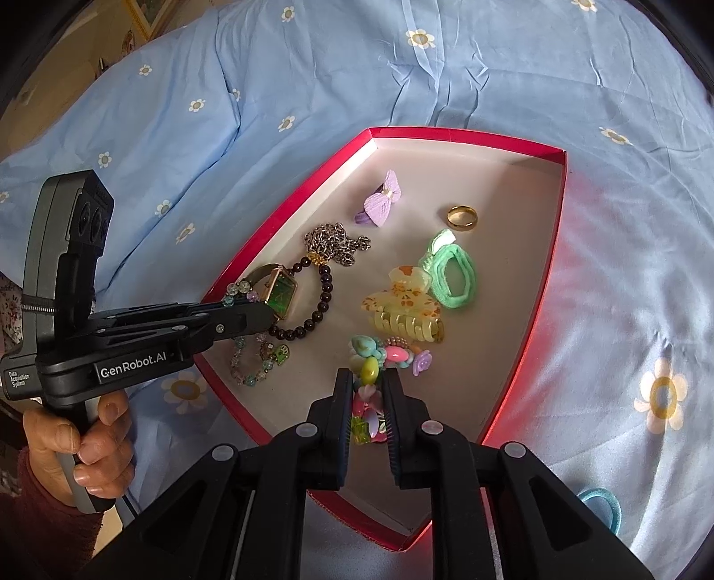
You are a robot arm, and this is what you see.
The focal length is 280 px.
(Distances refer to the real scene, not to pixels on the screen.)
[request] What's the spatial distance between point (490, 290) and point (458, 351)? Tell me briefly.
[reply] ~0.043 m
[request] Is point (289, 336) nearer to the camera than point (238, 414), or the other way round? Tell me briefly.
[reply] Pretty sure it's point (238, 414).
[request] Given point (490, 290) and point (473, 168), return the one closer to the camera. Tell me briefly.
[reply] Looks like point (490, 290).
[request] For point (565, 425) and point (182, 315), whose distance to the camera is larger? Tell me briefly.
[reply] Point (182, 315) is farther.
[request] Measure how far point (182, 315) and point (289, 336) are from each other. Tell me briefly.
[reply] Looks like 0.074 m.
